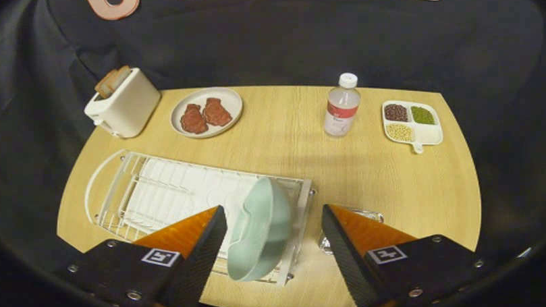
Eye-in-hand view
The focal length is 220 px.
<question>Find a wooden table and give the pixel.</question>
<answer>(x=287, y=152)</answer>
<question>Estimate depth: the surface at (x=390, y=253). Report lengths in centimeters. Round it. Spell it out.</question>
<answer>eight centimetres</answer>
